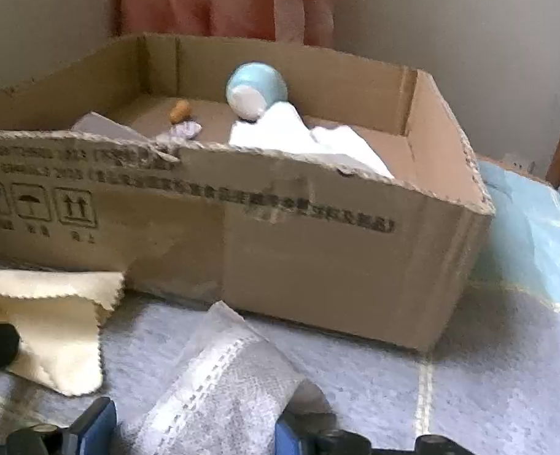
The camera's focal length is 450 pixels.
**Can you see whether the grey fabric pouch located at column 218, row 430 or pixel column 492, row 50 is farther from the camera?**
pixel column 492, row 50

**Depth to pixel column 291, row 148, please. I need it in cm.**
~27.7 cm

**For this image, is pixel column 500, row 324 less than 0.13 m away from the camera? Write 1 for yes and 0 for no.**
0

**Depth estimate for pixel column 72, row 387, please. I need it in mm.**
~158 mm

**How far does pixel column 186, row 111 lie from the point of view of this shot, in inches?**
~13.7 in

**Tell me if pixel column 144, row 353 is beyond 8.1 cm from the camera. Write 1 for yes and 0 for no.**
1

